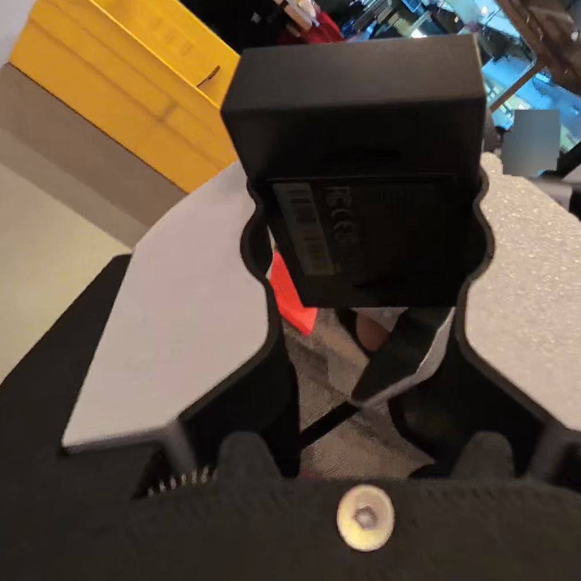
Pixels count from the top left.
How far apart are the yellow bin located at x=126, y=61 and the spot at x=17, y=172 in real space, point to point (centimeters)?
13.7 cm
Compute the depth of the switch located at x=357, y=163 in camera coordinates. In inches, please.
4.1 in
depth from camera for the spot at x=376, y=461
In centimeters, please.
171.6 cm
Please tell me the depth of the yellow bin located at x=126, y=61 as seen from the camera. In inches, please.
16.6 in
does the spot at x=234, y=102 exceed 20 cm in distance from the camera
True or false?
false
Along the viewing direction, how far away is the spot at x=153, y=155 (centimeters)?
48.3 cm
